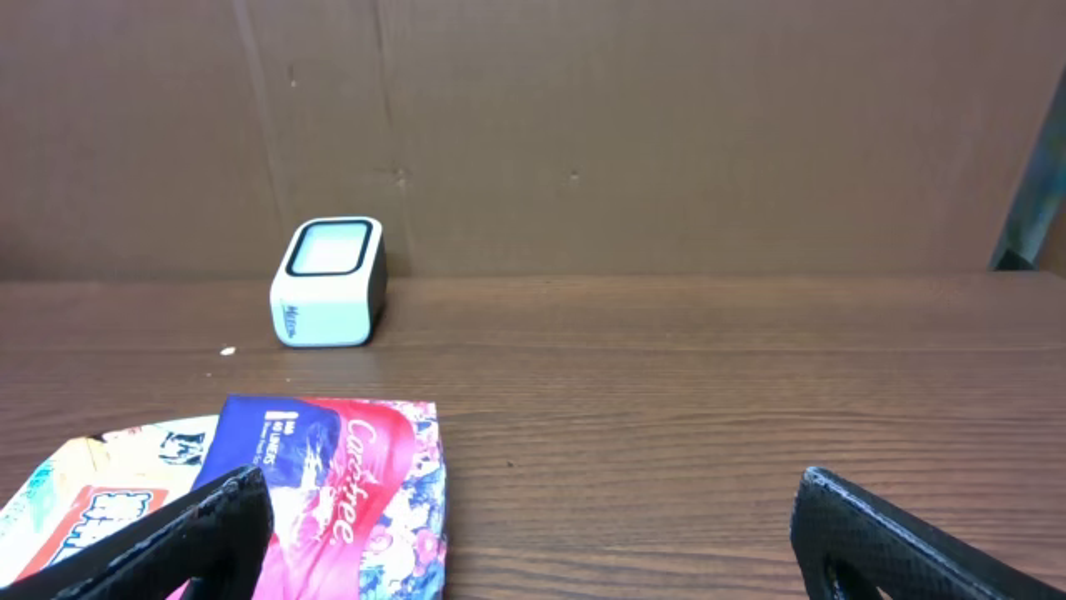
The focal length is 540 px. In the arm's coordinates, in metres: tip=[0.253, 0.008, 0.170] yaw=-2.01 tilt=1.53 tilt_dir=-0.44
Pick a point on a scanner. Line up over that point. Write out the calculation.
Scanner: pixel (327, 279)
Going straight down, the gripper lands: below the picture
Error right in the picture ≈ -0.188 m
Error up in the picture ≈ 0.378 m
Picture right, in the arm's axes = (cos(yaw), sin(yaw)) = (cos(-2.01), sin(-2.01)) = (-0.425, -0.905)
Picture up, in the arm's axes = (-sin(yaw), cos(yaw)) = (0.905, -0.425)
Move = error right · picture right + error up · picture up = -0.188 · (-0.425, -0.905) + 0.378 · (0.905, -0.425) = (0.422, 0.009) m
Goal = tip + move = (0.253, 0.008) + (0.422, 0.009) = (0.675, 0.017) m
Length of the move = √(0.422² + 0.009²) = 0.422 m
Lined up before moving (within 0.02 m)? 0.422 ≥ 0.02, so no
